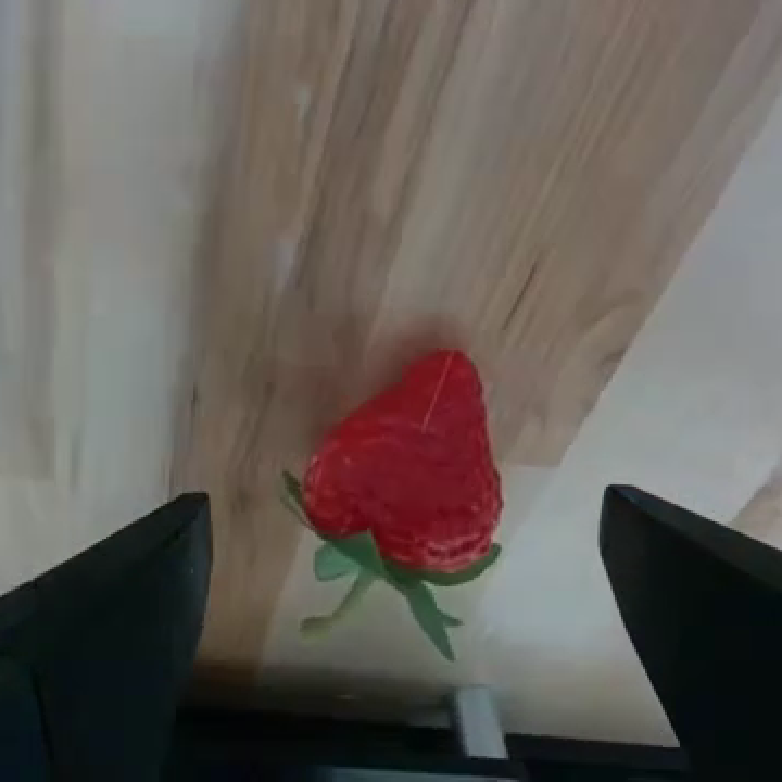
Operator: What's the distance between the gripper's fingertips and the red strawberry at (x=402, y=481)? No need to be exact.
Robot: 1 centimetre
